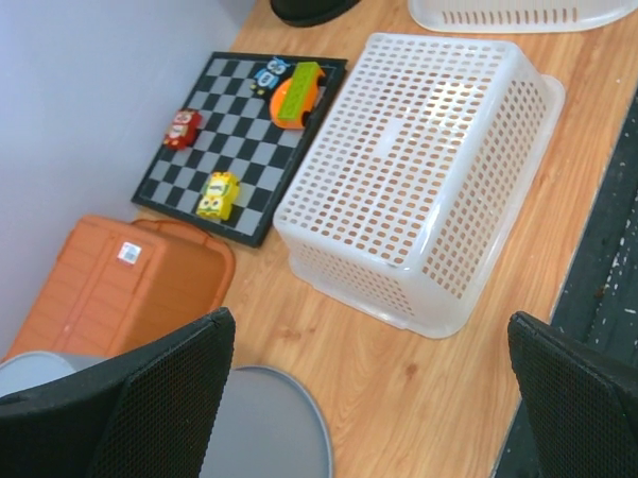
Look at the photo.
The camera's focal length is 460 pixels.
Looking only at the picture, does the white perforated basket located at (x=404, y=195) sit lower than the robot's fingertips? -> no
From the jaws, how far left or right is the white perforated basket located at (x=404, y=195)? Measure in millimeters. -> 30 mm to the right
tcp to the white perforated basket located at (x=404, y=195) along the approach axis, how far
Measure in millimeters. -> 266 mm
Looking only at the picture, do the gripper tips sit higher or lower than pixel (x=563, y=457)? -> higher
